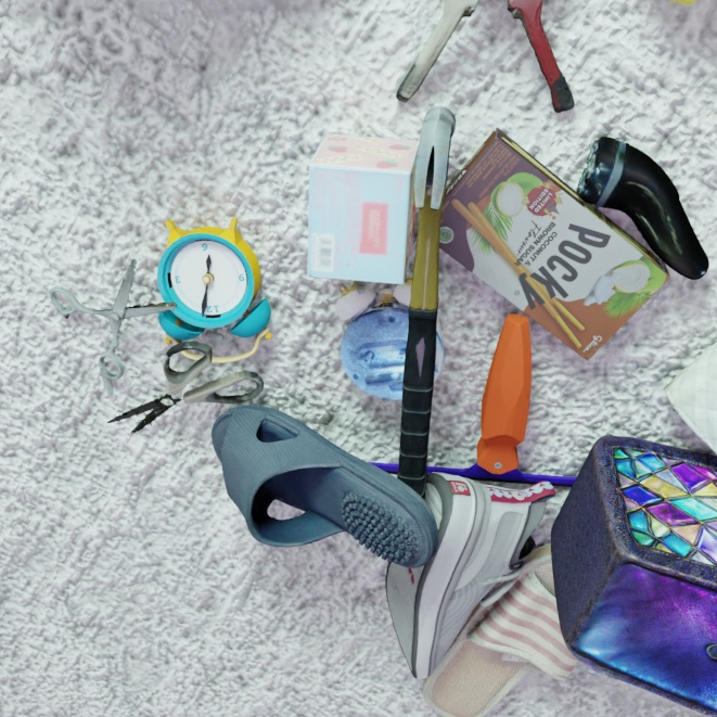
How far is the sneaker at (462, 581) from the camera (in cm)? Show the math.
Opposite edges: (500, 485), (413, 676)
Real size across the line of sight ≈ 20.1 cm
Size in pixels = √((500 − 413)² + (676 − 485)²) = 210 px
Focal length ≈ 1000 px
Depth = focal length × real size / size in pixels = 1000 × 20.1 / 210 = 95.7 cm
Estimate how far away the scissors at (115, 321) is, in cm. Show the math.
Opposite edges: (53, 289), (113, 384)
Real size across the line of sight ≈ 9.9 cm
Size in pixels = √((113 − 53)² + (384 − 289)²) = 112 px
Depth = focal length × real size / size in pixels = 1000 × 9.9 / 112 = 88.4 cm
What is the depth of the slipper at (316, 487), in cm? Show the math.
Opposite edges: (213, 428), (432, 557)
Real size across the line of sight ≈ 21.8 cm
Size in pixels = √((432 − 213)² + (557 − 428)²) = 254 px
Depth = focal length × real size / size in pixels = 1000 × 21.8 / 254 = 85.8 cm
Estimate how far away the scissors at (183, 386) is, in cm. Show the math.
Opposite edges: (109, 422), (264, 383)
Real size across the line of sight ≈ 14.5 cm
Size in pixels = √((264 − 109)² + (422 − 383)²) = 160 px
Depth = focal length × real size / size in pixels = 1000 × 14.5 / 160 = 90.6 cm
